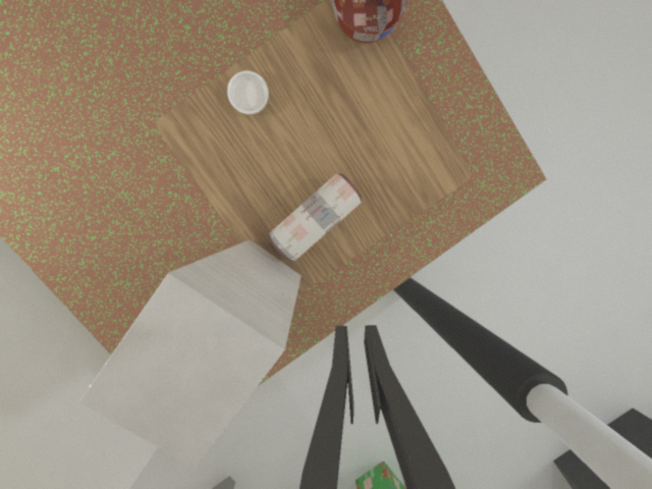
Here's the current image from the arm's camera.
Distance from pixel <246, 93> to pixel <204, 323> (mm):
326
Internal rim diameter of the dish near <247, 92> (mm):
49
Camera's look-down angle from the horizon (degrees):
83
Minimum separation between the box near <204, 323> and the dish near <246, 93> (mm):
176
